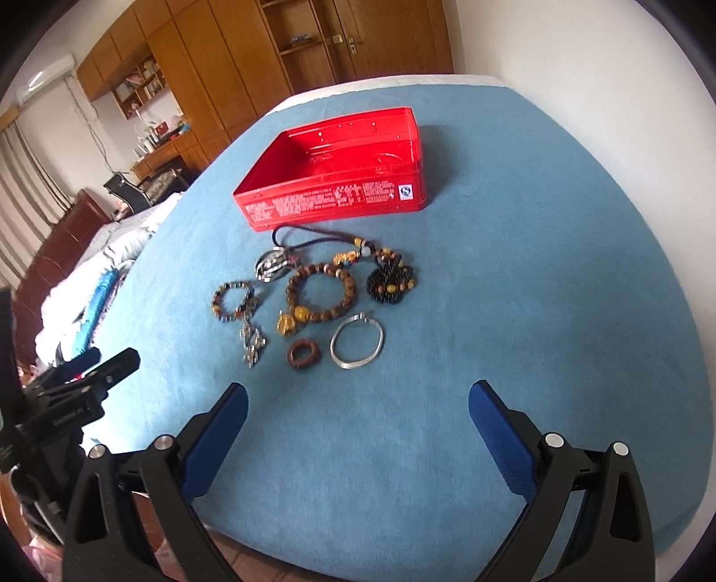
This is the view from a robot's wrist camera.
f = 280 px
For this photo, is the surface at (131, 209) or the surface at (404, 173) closer to the camera?
The surface at (404, 173) is nearer the lens.
Estimate the distance that separates the open red tin at (313, 208) and the surface at (124, 325). (Unit: cm)
It comes to 36.8 cm.
